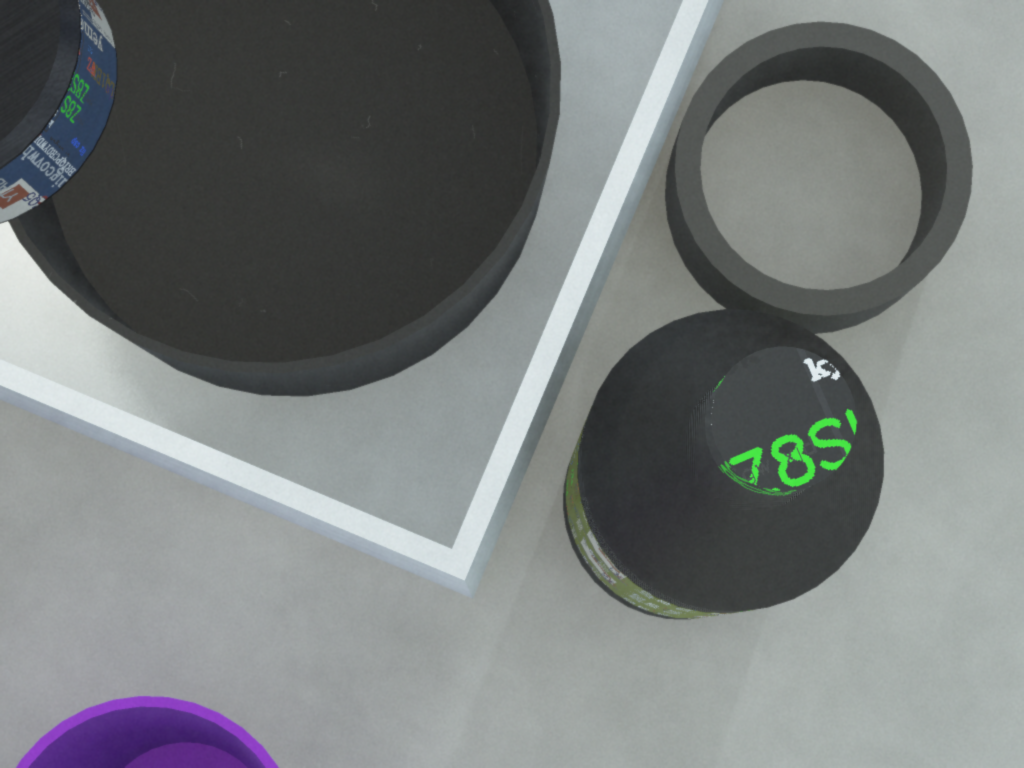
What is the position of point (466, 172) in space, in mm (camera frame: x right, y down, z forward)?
(-15, -68, 837)

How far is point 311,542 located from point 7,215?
6.64 inches

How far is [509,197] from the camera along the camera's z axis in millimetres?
836

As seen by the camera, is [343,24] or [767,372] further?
[343,24]

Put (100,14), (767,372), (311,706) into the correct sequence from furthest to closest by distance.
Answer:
(311,706) > (100,14) > (767,372)

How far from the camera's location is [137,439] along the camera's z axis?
0.614 metres

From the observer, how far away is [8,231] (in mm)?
838

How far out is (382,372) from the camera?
31.86 inches

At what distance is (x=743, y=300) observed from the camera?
807 millimetres

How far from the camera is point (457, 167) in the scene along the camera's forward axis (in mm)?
837

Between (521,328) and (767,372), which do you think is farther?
(521,328)

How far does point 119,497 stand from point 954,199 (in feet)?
0.922

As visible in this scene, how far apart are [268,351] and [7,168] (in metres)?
0.154

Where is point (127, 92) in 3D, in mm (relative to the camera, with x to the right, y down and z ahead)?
(-125, -95, 839)

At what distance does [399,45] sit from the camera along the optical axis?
33.11 inches

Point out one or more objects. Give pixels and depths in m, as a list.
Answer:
- bottle [723,467]: 0.544 m

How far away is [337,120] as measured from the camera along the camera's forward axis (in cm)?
83.8

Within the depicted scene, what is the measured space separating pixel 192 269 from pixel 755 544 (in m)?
0.284
